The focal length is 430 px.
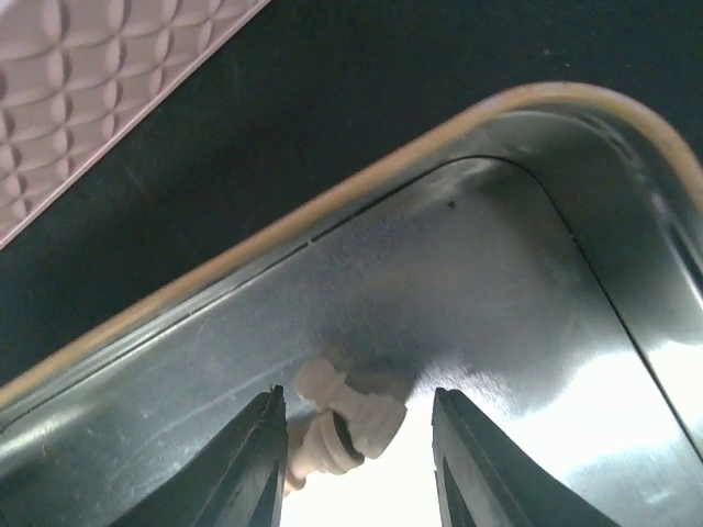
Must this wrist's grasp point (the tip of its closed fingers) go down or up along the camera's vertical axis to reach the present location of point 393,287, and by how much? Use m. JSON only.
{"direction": "up", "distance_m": 0.027}

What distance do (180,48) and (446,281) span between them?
3.47 inches

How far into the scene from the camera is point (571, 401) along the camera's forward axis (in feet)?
0.36

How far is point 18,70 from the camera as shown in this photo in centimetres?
8.1

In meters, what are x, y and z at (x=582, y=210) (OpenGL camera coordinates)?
(0.052, 0.012, -0.094)

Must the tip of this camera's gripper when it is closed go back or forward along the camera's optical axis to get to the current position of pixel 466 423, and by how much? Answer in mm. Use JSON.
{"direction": "back", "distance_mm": 22}

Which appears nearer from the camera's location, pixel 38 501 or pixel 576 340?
pixel 576 340

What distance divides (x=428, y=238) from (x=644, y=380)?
0.06m

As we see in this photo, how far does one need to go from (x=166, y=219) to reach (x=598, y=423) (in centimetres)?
12.7

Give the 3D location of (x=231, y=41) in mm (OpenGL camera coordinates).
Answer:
(-31, 60, -115)

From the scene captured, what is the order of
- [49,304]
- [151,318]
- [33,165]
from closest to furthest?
[151,318], [33,165], [49,304]

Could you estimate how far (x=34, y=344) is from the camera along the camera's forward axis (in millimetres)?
128

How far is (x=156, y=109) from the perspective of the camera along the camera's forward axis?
11.9 cm

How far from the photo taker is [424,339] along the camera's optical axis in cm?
11.2

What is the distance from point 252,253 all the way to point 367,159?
0.204ft

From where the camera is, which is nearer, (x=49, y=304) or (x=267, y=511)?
(x=267, y=511)

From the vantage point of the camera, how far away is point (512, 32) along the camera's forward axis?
0.353 feet

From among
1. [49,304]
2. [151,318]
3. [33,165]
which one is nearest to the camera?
[151,318]

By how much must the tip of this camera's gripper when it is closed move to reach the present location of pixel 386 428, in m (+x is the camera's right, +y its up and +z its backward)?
(0.007, -0.006, -0.008)

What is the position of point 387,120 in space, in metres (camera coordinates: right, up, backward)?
(0.011, 0.038, -0.113)

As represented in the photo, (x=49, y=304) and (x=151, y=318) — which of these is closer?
(x=151, y=318)

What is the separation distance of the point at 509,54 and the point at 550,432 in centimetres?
9.7

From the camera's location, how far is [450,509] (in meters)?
0.08

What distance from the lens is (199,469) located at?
2.37 inches

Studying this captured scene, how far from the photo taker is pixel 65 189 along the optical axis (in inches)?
4.81

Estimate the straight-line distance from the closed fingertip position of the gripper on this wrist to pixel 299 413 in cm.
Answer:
2.8

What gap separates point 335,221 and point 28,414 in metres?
0.11
